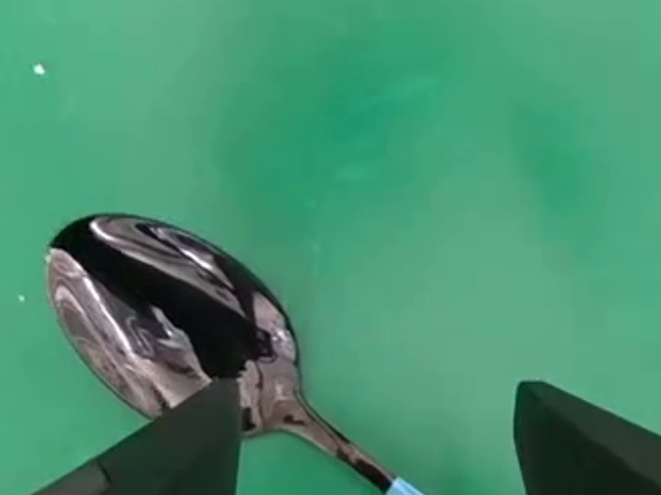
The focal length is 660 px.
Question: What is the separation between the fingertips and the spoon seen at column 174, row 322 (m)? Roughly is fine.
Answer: 0.05 metres

